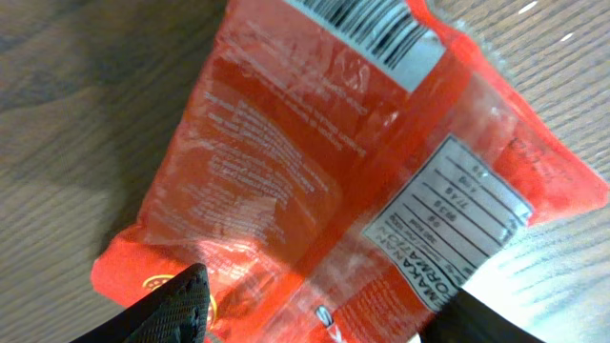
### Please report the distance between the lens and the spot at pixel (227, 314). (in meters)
0.116m

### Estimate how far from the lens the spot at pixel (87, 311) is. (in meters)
0.137m

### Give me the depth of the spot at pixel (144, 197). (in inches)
4.6in

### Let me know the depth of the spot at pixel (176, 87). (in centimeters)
10.2cm

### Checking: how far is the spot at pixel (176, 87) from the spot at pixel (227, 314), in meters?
0.084m

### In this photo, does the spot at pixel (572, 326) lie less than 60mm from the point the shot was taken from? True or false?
false

